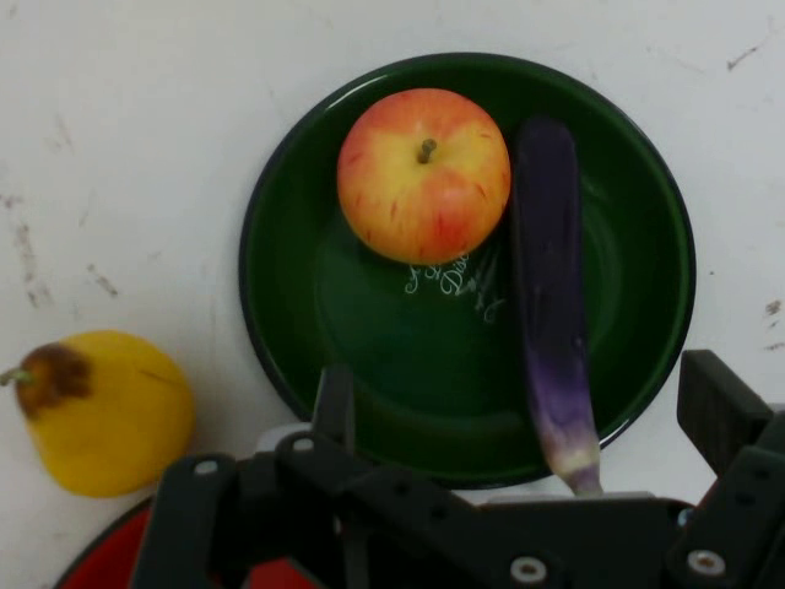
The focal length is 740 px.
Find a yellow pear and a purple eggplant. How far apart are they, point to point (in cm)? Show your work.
Yellow pear: pixel (104, 410), depth ≈ 31.0 cm
Purple eggplant: pixel (551, 307), depth ≈ 33.9 cm
Offset across the image ≈ 19.6 cm
Depth offset = 33.9 - 31.0 = 2.9 cm
Straight-line distance = sqrt(offset across the image^2 + depth offset^2) = sqrt(19.6^2 + 2.9^2) = 19.8 cm
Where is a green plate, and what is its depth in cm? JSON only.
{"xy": [369, 357], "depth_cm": 38.2}
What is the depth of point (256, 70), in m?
0.437
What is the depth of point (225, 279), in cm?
40.1
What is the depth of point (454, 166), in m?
0.329
